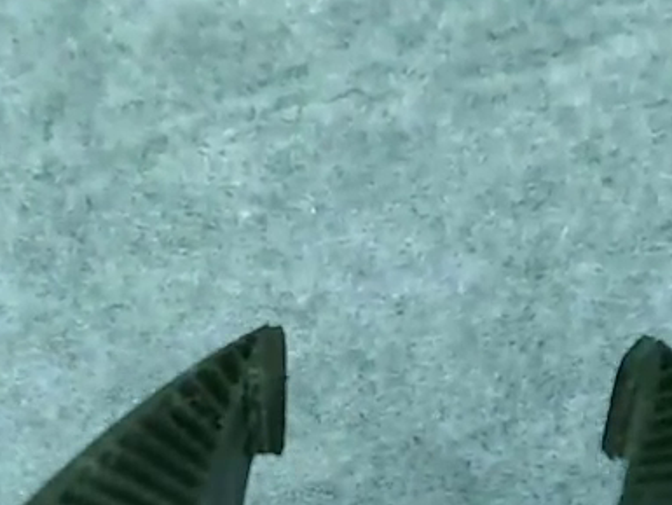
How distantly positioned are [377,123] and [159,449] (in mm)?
84

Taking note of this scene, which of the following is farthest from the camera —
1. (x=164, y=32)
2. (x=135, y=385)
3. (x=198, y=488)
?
(x=135, y=385)

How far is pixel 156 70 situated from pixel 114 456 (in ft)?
0.283

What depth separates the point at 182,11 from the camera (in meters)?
0.156

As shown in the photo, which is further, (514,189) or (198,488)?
(514,189)

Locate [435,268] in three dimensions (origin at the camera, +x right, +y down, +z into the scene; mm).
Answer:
(22, 3, 170)

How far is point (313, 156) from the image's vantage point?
0.164 metres

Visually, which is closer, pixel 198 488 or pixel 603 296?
pixel 198 488

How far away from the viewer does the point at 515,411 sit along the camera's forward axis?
0.180m

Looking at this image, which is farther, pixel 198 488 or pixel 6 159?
pixel 6 159

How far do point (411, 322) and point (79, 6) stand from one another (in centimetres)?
9.6

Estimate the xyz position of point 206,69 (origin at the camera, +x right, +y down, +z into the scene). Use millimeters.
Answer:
(-26, -37, 159)

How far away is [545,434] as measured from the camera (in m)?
0.182

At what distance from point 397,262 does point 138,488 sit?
0.284ft

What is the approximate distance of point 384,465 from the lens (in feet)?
0.610

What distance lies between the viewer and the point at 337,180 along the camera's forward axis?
0.541 feet

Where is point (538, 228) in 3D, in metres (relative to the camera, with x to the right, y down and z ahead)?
(0.043, -0.005, 0.166)

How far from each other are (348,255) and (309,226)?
0.011 m

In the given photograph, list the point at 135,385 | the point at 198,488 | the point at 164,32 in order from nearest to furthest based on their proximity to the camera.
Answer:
the point at 198,488, the point at 164,32, the point at 135,385

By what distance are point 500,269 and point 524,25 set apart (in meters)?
0.051

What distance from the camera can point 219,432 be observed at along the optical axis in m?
0.107

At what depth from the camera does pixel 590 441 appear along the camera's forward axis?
181mm

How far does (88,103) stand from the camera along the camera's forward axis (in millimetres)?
162
